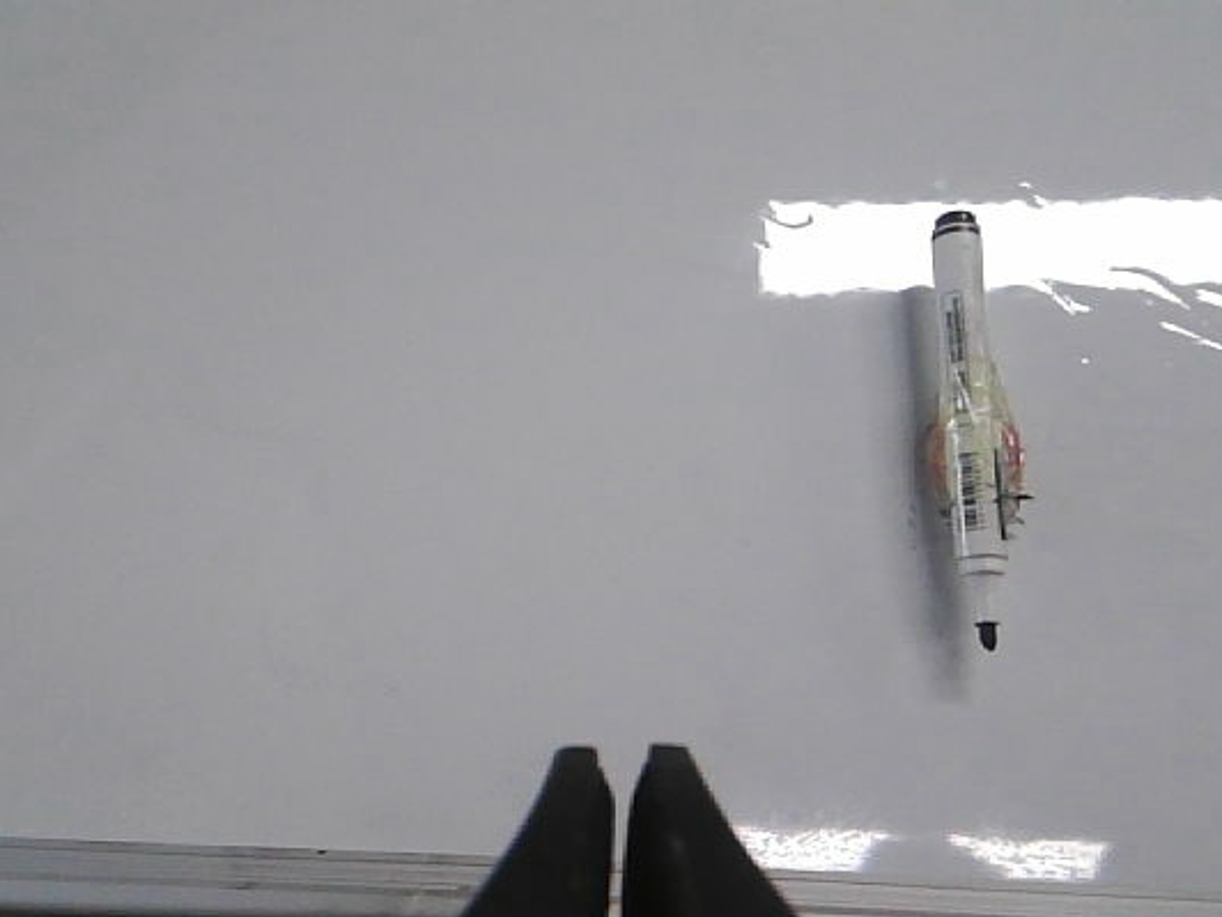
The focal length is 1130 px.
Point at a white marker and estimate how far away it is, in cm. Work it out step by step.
Pixel: (977, 458)
Edges: (932, 234), (1000, 577)
Size in pixels = √((1000 − 932)² + (577 − 234)²) = 350 px
True size ≈ 11.3 cm
Depth = focal length × true size / size in pixels = 1130 × 11.3 / 350 = 36.5 cm
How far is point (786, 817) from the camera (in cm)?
32.4
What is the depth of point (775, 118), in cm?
40.2
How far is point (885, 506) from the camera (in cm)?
35.4
